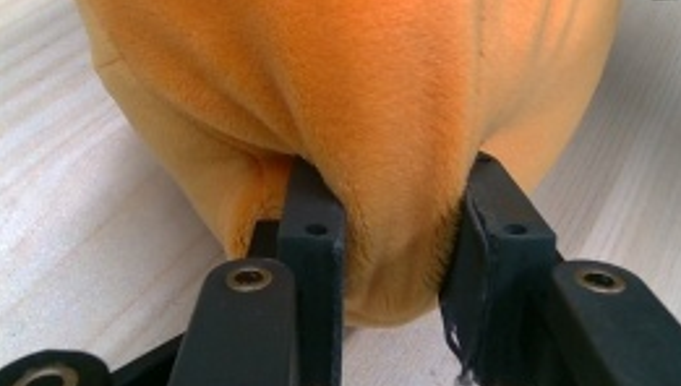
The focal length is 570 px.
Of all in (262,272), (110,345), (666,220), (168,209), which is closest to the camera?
(262,272)

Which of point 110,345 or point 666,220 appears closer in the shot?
point 110,345

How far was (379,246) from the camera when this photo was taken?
88 millimetres

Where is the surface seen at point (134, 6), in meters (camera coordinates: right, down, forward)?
(-0.029, -0.026, 0.078)

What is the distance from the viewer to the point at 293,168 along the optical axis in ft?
0.31

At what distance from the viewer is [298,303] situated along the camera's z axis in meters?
0.08

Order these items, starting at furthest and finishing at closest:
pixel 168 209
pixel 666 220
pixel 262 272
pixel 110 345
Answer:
1. pixel 666 220
2. pixel 168 209
3. pixel 110 345
4. pixel 262 272

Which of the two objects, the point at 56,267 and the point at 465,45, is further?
the point at 56,267

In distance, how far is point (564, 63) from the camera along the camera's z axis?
98 mm

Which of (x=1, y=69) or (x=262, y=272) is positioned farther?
(x=1, y=69)

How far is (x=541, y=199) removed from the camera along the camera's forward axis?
0.18 metres

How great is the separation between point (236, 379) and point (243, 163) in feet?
0.17

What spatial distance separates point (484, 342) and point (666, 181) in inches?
6.29

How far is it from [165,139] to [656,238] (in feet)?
0.53

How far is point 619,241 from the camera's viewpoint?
0.18 m

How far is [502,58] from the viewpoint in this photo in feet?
0.27

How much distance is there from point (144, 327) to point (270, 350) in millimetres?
87

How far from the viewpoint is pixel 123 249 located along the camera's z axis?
0.471 ft

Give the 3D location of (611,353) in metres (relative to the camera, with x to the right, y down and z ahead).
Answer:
(0.027, 0.016, 0.058)

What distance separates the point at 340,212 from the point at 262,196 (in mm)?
20

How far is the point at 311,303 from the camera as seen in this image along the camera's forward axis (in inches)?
3.06

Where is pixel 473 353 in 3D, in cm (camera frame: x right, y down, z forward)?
(1.9, 2.2, 8.0)
